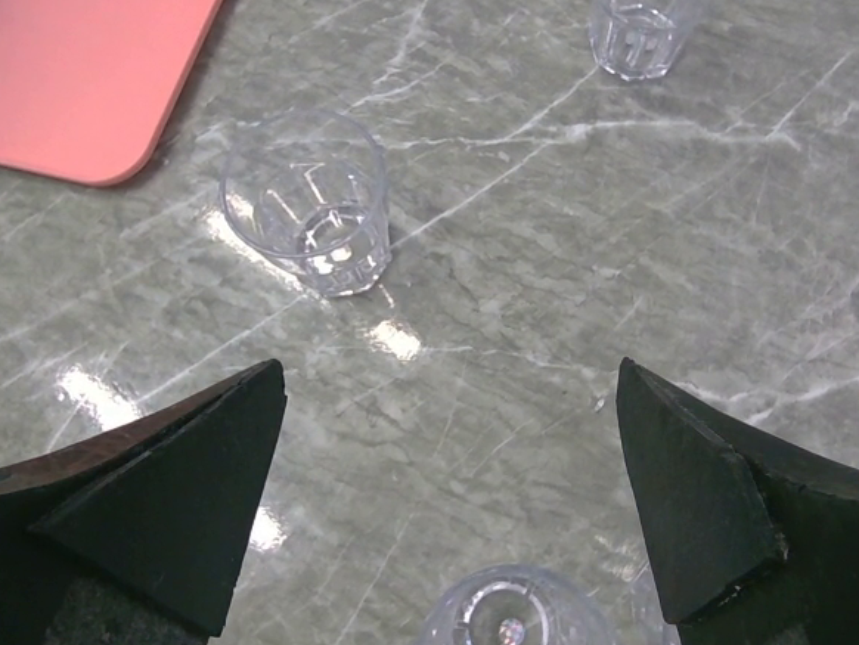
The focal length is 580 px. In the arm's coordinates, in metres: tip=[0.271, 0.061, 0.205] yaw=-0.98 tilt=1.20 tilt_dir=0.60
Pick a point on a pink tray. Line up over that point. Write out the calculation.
Pink tray: at (93, 34)
Where the gripper would land: (467, 443)
Offset right in the image: about -0.280 m
Offset up in the image: about 0.292 m
Image right, in the arm's axes = (cos(yaw), sin(yaw)) = (cos(-0.98), sin(-0.98)) = (0.557, -0.830)
Image up, in the arm's axes = (-sin(yaw), cos(yaw)) = (0.830, 0.557)
Move = offset right * image right + offset up * image up = -0.280 * (0.557, -0.830) + 0.292 * (0.830, 0.557) = (0.086, 0.395) m
Target = tip + move = (0.271, 0.061) + (0.086, 0.395) = (0.357, 0.456) m
Distance to move = sqrt(0.086^2 + 0.395^2) = 0.404 m
Already lined up (within 0.02 m)? 0.404 >= 0.02, so no
